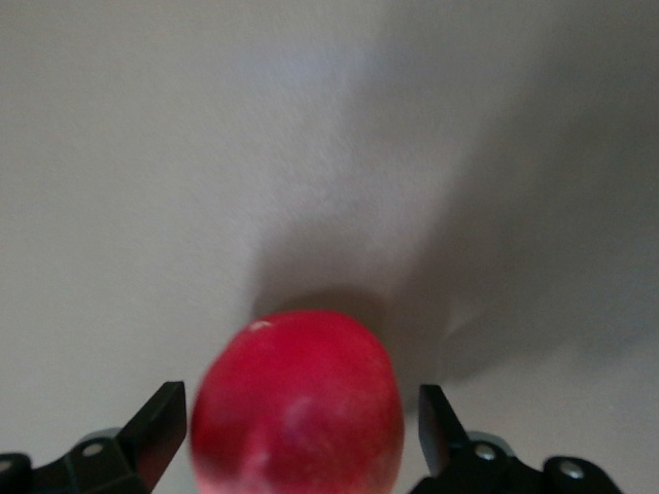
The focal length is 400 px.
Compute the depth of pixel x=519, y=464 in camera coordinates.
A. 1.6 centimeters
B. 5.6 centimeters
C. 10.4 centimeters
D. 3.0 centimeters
C. 10.4 centimeters

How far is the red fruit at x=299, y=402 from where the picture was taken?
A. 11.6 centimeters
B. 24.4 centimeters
A. 11.6 centimeters

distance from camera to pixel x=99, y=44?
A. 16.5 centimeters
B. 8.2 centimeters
A. 16.5 centimeters

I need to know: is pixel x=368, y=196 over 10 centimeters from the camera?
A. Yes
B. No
A. Yes

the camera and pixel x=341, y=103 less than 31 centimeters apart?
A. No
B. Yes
B. Yes

